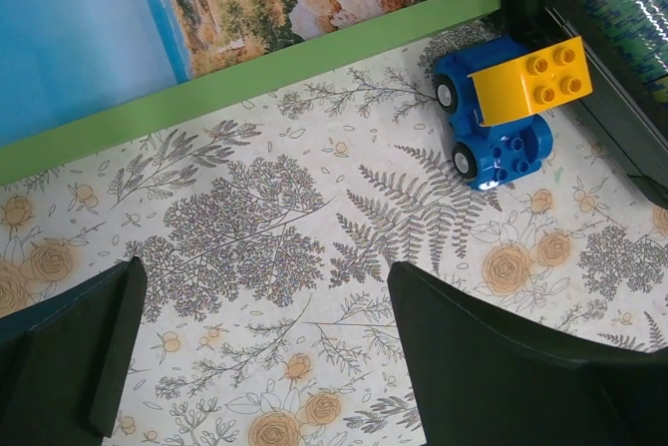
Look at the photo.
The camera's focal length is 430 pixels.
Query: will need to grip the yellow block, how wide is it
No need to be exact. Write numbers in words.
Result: Three centimetres.
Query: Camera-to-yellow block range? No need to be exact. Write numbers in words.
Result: Twenty-three centimetres.
